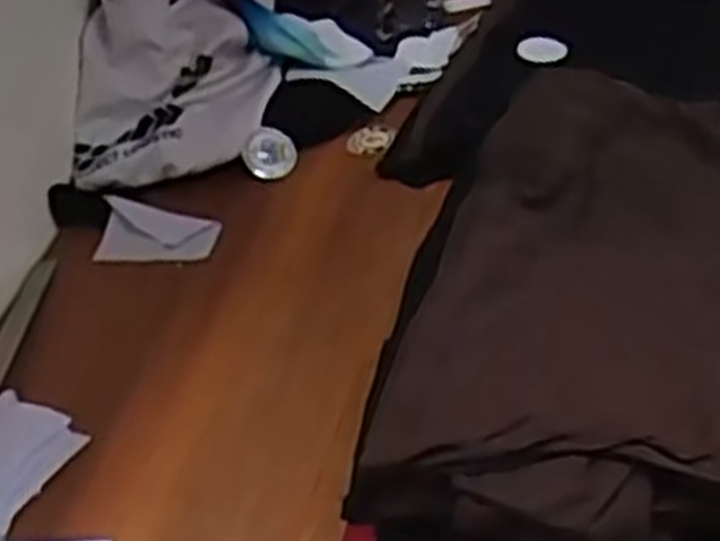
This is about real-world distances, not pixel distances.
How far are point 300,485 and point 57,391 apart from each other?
0.948 ft

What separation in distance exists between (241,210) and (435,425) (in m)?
0.552

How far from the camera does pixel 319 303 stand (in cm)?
116.9

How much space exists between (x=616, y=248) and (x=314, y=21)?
603mm

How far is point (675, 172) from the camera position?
104.7 cm

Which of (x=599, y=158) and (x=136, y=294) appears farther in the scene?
(x=136, y=294)

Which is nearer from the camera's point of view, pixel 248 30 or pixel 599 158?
pixel 599 158

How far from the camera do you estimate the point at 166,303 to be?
3.976 feet

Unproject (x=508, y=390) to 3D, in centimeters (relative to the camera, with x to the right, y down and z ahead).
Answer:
(12.1, 9.8, 88.0)

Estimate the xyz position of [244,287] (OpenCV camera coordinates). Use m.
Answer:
(-0.123, 0.019, 1.224)

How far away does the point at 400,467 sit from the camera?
0.834 meters

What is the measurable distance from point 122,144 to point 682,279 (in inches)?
28.52

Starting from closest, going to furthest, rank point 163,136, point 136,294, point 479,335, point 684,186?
point 479,335
point 684,186
point 136,294
point 163,136

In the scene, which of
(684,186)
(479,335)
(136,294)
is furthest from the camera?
(136,294)

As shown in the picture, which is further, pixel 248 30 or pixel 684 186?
pixel 248 30

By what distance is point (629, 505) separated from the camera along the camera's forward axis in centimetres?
76.9

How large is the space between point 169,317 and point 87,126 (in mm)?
336

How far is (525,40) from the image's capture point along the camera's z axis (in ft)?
4.877

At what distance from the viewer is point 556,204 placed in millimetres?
1068

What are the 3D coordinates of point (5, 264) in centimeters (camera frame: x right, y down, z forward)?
(-39.2, -0.7, 129.5)

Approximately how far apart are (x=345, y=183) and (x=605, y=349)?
498mm

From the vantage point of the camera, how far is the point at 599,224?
1050mm

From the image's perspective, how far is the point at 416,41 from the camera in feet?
4.969
